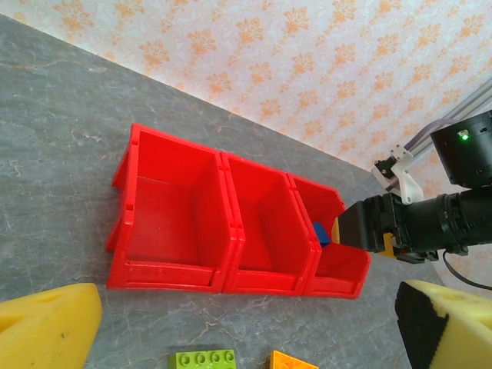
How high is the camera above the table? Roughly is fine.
approximately 31 centimeters
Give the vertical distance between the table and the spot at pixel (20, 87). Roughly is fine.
approximately 0 centimeters
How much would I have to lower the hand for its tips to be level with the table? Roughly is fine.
approximately 23 centimeters
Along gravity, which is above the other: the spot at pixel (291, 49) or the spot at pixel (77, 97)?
the spot at pixel (291, 49)
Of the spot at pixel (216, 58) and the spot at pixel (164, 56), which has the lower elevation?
the spot at pixel (164, 56)
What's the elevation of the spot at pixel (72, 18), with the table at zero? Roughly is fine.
approximately 3 centimeters
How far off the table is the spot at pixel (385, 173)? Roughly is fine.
approximately 19 centimeters
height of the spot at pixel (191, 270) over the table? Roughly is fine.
approximately 5 centimeters
